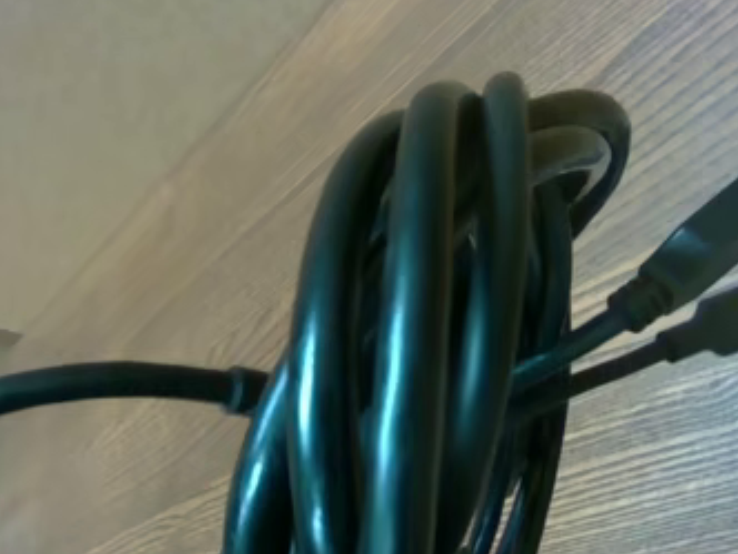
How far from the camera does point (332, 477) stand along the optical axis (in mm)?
64

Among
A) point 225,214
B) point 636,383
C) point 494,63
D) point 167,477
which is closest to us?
point 636,383

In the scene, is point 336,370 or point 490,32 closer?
point 336,370

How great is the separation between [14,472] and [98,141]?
47.7 centimetres

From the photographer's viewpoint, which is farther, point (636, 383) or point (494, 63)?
point (494, 63)

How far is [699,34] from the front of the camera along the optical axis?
0.375 m

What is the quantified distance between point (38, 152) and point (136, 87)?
145 mm

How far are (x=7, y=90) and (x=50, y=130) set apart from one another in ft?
0.191

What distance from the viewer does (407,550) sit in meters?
0.060

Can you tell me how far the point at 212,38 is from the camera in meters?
0.673

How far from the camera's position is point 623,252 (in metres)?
0.371

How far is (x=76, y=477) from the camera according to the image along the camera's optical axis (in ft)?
2.562

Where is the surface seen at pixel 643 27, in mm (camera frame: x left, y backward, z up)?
(-148, -401, 134)

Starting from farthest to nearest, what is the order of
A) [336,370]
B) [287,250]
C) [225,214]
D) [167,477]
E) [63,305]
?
[63,305]
[225,214]
[167,477]
[287,250]
[336,370]

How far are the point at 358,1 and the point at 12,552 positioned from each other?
76.7cm

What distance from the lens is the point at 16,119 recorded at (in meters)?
0.721

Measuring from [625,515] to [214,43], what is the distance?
544 mm

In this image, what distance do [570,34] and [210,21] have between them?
0.354 meters

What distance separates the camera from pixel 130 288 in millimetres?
807

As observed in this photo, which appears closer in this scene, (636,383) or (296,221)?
(636,383)

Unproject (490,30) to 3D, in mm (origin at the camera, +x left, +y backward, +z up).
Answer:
(-80, -490, 163)

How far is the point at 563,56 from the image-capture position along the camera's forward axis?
436 mm

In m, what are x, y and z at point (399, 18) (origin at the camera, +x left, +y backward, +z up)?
(-0.022, -0.569, 0.198)
